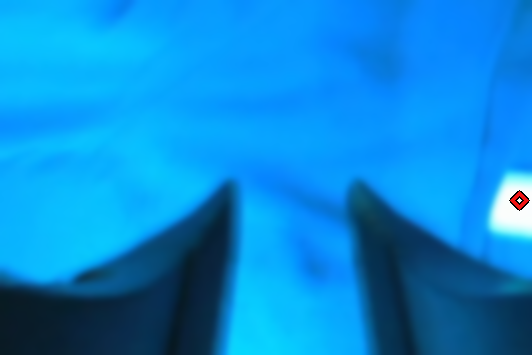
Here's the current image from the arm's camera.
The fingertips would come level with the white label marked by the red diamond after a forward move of 3.2cm.
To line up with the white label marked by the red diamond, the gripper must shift right.
